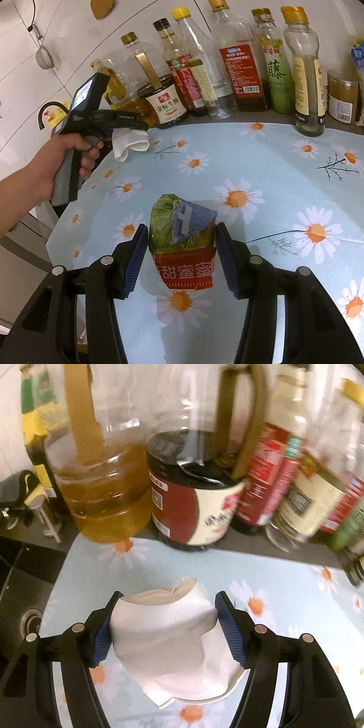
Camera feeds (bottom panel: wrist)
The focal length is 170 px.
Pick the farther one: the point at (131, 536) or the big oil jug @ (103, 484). The point at (131, 536).
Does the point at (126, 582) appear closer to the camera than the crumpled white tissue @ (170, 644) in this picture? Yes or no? No.
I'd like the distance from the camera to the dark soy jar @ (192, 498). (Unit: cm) 14.0 cm.
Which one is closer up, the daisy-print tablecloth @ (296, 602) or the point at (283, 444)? The point at (283, 444).
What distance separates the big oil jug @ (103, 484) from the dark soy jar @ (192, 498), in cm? 8.8 cm.
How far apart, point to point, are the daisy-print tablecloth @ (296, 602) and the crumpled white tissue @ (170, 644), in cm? 18.4 cm.
